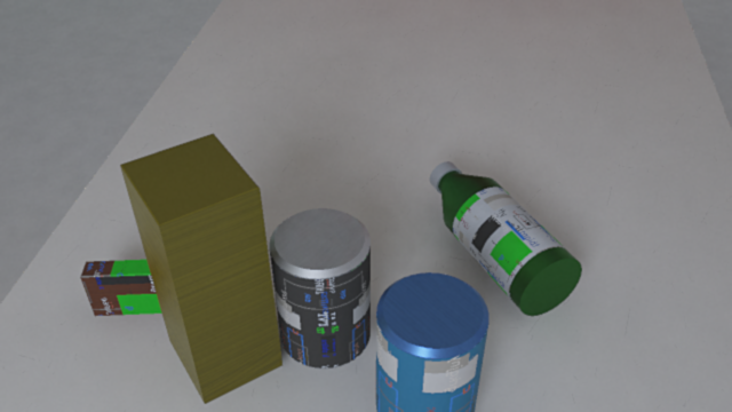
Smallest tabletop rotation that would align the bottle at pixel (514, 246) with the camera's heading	27°
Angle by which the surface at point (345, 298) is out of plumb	0°
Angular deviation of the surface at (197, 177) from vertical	90°
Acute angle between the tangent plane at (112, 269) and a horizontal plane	1°
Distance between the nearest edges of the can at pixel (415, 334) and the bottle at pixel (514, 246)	0.08 m
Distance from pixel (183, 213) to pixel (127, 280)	0.18 m
